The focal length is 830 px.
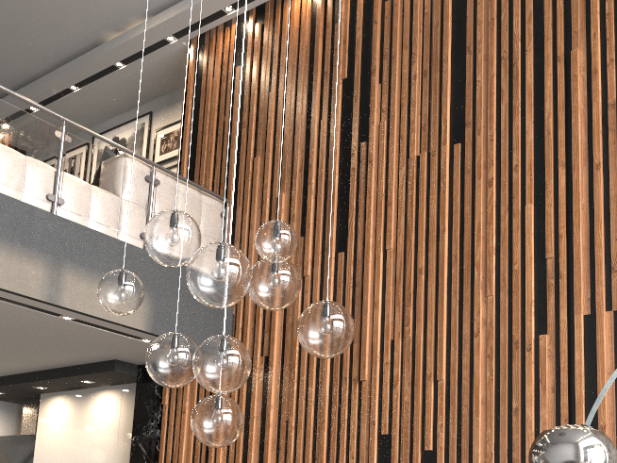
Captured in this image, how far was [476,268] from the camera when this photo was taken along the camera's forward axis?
545 centimetres

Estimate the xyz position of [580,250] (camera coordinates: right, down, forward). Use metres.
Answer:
(1.61, 0.13, 5.07)

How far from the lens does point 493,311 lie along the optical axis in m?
5.29

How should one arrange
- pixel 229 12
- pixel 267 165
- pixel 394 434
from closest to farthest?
1. pixel 394 434
2. pixel 267 165
3. pixel 229 12

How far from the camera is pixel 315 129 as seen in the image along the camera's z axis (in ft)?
22.1

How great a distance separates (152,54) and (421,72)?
123 inches

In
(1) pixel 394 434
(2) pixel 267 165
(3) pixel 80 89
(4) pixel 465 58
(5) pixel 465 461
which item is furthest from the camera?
(3) pixel 80 89

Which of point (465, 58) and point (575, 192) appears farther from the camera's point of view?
point (465, 58)

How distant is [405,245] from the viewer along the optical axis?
19.4 feet

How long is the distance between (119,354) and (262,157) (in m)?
2.01

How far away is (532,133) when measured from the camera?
5.56 meters

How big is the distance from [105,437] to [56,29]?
3.99 metres

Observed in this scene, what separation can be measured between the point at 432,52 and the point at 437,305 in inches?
74.2

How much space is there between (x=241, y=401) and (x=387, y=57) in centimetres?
282

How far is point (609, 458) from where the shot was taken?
2.99m

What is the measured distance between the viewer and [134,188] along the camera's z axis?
20.4 ft

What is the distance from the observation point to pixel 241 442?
6.20 meters

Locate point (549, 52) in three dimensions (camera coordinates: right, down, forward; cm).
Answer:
(153, -111, 567)

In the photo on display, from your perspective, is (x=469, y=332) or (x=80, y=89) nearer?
(x=469, y=332)

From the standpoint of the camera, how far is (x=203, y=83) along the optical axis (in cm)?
784

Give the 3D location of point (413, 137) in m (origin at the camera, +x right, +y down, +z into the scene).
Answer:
(0.74, -0.65, 6.13)

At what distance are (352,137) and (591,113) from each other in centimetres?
179
